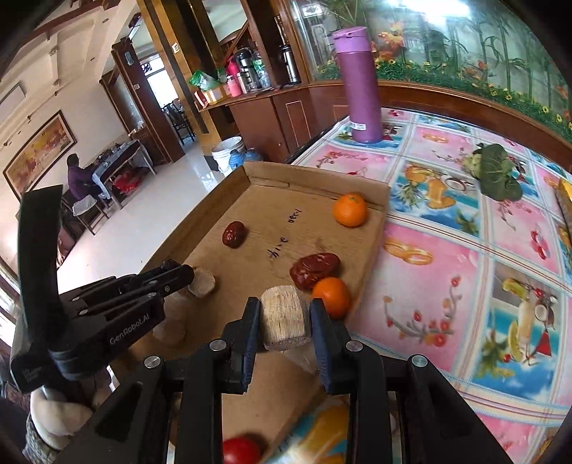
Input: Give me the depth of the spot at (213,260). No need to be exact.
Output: approximately 238mm
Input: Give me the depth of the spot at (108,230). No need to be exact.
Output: approximately 2371mm
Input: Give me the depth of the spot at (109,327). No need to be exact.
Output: approximately 80mm
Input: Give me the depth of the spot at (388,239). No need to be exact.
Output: approximately 207mm
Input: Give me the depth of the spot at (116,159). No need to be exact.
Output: approximately 2404mm
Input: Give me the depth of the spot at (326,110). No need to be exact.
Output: approximately 1151mm
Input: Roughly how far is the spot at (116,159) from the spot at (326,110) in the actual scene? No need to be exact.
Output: approximately 3094mm
